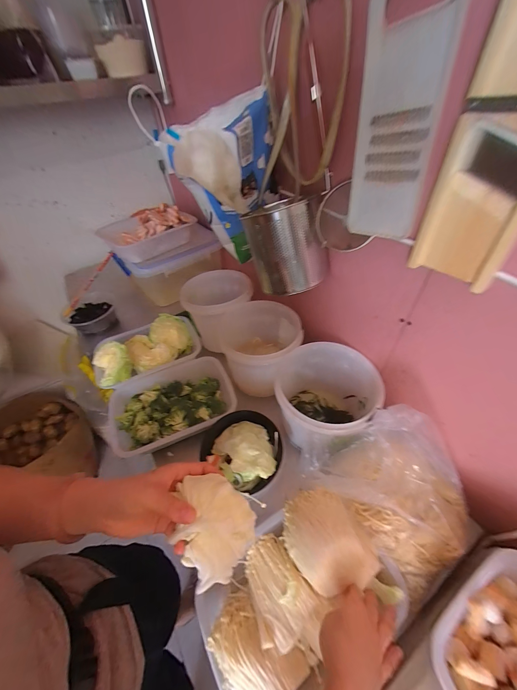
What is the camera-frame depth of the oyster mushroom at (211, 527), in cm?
29.9
